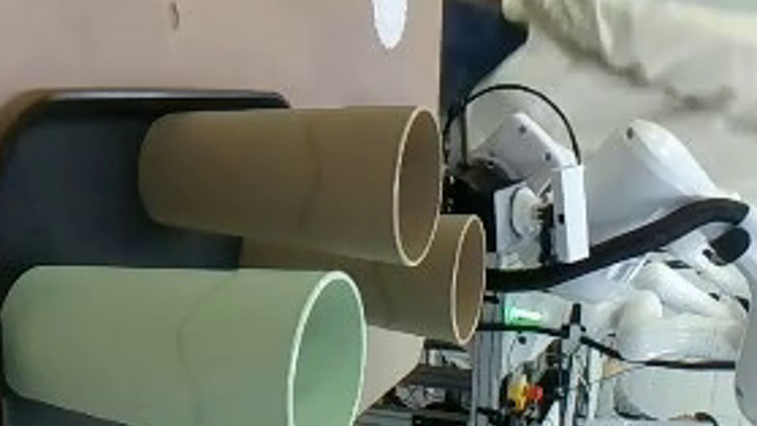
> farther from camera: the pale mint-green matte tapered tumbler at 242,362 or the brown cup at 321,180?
the brown cup
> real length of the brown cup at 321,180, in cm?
16.9 centimetres
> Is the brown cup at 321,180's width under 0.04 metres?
no
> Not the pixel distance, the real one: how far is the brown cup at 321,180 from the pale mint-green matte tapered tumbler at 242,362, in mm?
136 millimetres
